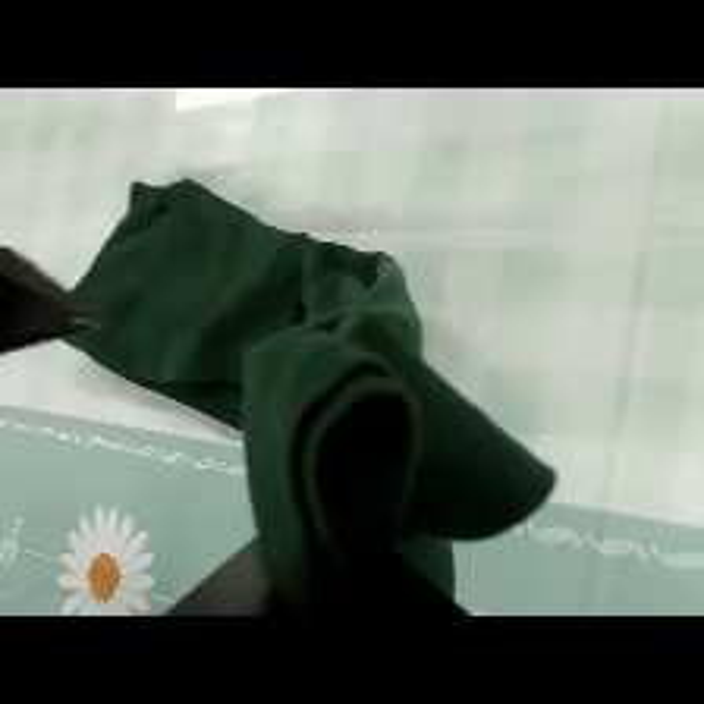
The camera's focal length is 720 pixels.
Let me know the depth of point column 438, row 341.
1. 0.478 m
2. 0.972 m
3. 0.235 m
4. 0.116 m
1

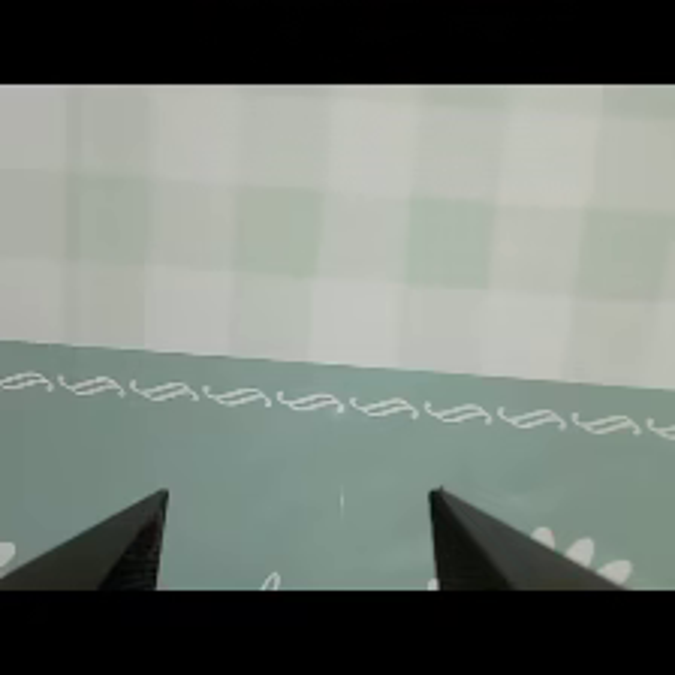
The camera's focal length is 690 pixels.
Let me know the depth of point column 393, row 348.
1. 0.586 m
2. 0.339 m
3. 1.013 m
2

